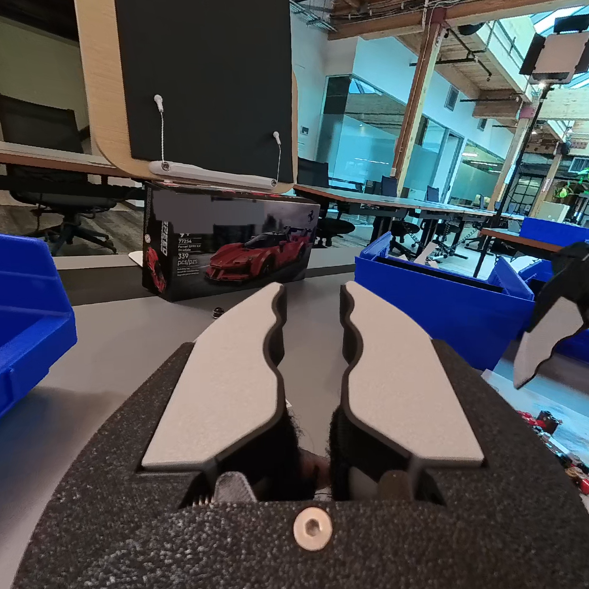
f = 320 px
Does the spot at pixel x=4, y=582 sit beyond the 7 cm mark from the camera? Yes
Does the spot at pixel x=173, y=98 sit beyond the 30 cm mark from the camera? Yes
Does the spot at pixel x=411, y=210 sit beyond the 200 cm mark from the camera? Yes
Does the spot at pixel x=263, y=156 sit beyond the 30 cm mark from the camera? Yes
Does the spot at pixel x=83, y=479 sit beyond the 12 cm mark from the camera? No
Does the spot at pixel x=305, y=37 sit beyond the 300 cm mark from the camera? Yes
